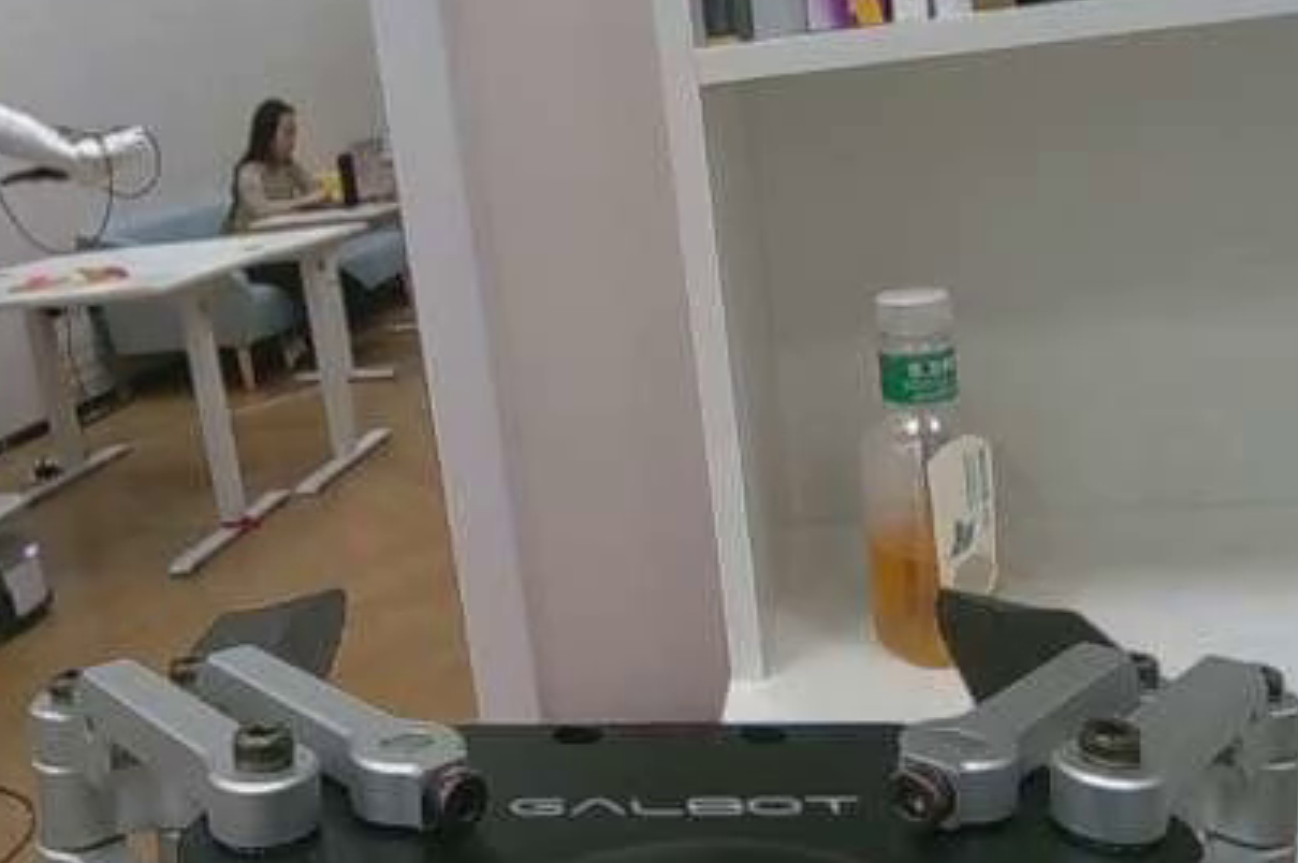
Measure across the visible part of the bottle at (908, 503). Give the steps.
Real size ≈ 20.5 cm
Endpoints: (903, 654), (916, 287)
Size in the image = sqrt((916 - 903)^2 + (654 - 287)^2) = 367 px
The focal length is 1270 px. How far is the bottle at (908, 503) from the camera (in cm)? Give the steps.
Distance from the camera = focal length * real size / size in the image = 1270 * 20.5 / 367 = 70.9 cm
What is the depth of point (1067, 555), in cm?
81.0
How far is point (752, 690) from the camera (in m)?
0.687
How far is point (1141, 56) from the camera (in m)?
0.806
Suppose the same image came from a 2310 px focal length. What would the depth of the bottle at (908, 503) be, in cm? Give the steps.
Distance from the camera = focal length * real size / size in the image = 2310 * 20.5 / 367 = 129.0 cm
